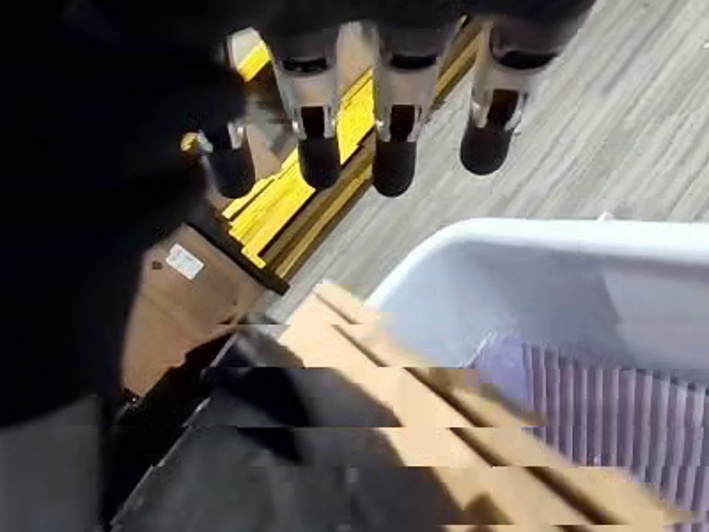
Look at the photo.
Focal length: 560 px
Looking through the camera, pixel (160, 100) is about 5.9 centimeters away.
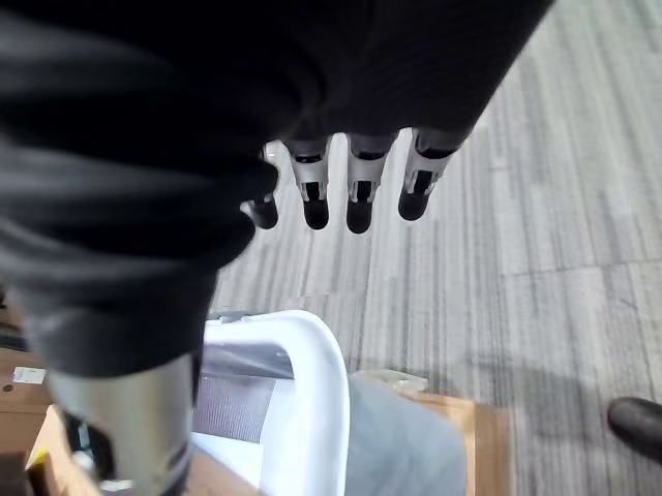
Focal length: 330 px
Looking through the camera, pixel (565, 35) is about 71.3 centimeters away.
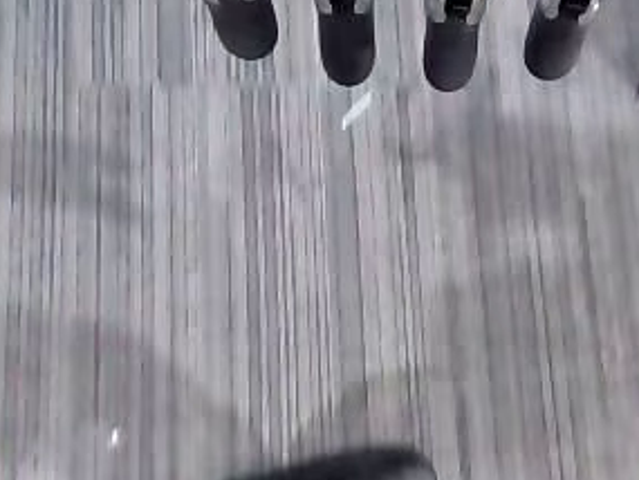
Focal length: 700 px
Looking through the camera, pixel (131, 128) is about 63.3 centimeters away.
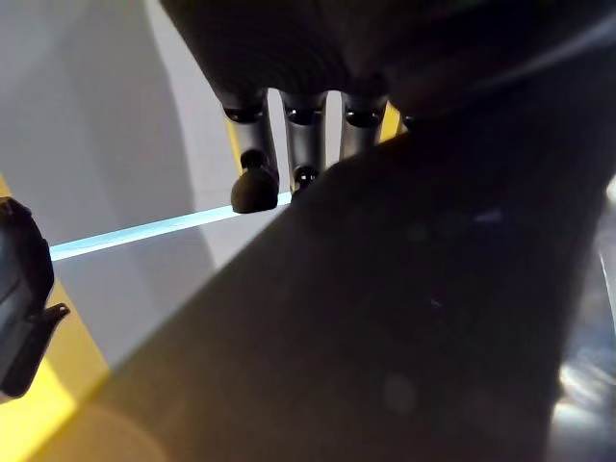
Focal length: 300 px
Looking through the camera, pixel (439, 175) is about 6.7 centimeters away.
